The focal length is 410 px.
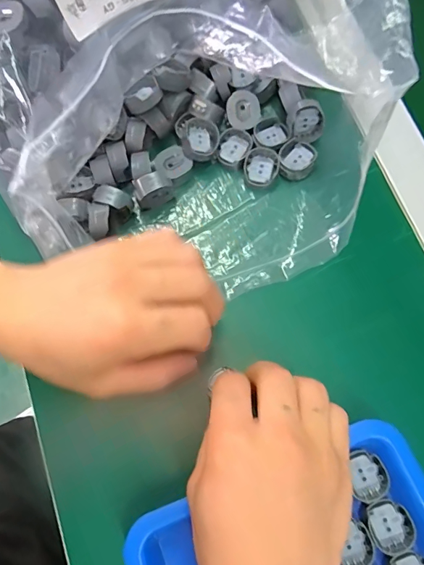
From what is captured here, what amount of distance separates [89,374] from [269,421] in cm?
9.3

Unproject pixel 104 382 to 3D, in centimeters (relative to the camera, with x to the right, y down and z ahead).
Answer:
(-5.7, 5.4, 21.2)

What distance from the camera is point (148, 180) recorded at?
11.50 inches

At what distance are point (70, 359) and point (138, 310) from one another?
4.2 cm

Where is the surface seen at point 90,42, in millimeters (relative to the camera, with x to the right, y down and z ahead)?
(-81, -159, 281)

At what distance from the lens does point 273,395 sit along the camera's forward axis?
20.4 centimetres

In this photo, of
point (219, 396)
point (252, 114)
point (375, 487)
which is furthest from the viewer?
point (252, 114)

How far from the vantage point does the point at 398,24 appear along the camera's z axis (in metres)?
0.228

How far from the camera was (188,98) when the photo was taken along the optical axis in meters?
0.316

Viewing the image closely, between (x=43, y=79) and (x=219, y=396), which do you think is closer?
(x=219, y=396)

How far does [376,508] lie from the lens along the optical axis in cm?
23.7

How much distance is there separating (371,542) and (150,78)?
13.08 inches

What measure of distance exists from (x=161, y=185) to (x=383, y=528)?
0.258 meters

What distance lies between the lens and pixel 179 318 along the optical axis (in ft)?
0.684

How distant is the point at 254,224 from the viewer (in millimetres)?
306

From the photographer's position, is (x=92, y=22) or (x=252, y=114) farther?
(x=252, y=114)

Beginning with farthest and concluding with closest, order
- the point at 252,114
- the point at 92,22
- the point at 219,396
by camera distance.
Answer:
1. the point at 252,114
2. the point at 92,22
3. the point at 219,396

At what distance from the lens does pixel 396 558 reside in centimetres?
22.9

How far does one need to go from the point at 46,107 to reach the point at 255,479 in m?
0.256

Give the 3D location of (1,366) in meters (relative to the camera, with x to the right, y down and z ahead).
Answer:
(-0.526, 0.212, 0.989)

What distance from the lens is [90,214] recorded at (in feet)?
0.941

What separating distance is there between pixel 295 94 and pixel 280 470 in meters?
0.261

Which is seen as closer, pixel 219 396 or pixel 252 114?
pixel 219 396
